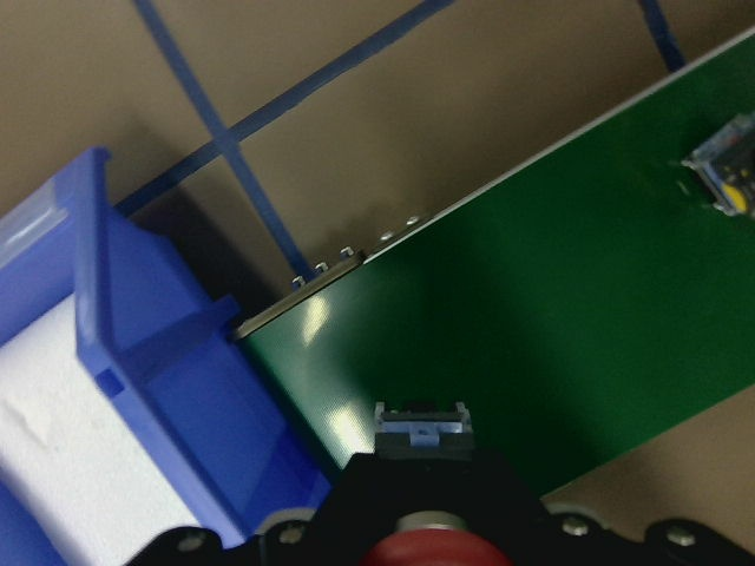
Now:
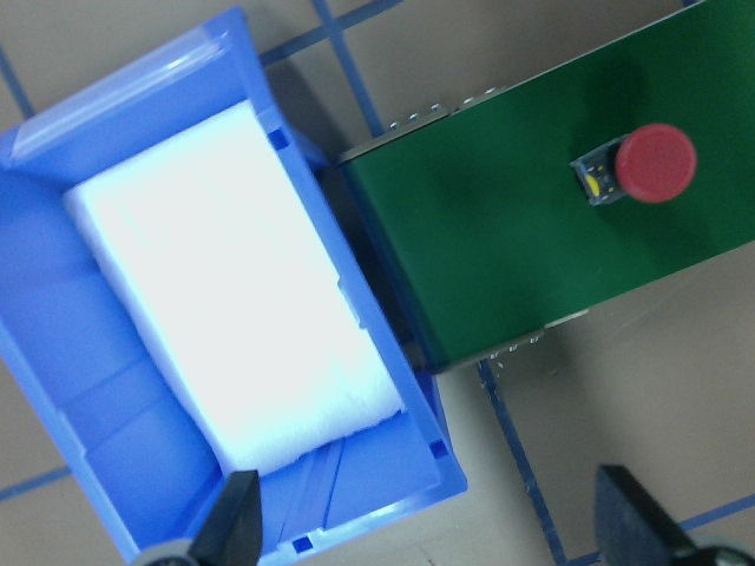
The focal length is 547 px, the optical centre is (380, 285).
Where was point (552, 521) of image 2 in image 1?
out of view
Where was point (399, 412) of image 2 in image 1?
out of view
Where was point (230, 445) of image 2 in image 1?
out of view
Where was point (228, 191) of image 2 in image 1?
[98, 454]
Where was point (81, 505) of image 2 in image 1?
out of view
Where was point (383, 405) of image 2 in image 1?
out of view
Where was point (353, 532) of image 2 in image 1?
out of view
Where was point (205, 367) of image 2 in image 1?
out of view
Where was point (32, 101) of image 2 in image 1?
out of view
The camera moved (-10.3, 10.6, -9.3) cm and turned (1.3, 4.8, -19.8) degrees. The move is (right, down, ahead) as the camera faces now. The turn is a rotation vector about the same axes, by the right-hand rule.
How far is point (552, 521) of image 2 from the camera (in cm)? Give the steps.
Same point in image 1: out of view, so can't triangulate
Depth by eye: about 45.6 cm
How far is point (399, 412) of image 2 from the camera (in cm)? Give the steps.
Same point in image 1: out of view, so can't triangulate
Depth by eye: about 41.9 cm
